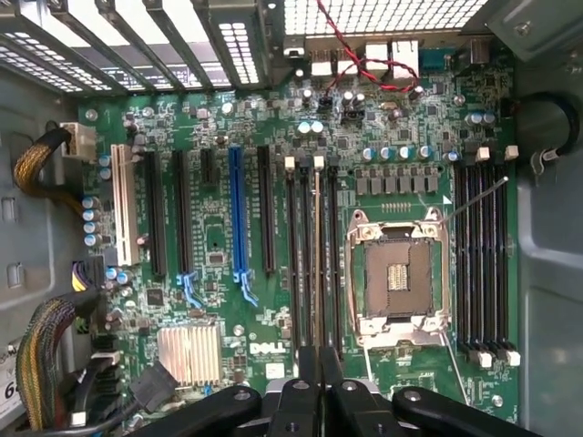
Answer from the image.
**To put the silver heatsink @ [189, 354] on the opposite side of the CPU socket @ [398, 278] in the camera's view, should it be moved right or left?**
Right.

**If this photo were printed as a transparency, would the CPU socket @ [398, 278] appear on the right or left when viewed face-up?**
Right.

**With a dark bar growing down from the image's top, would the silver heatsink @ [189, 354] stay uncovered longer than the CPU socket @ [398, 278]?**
Yes.

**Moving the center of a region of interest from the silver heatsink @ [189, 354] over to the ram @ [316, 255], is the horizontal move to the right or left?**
Right.

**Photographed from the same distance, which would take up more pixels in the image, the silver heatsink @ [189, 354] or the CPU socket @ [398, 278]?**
The CPU socket.

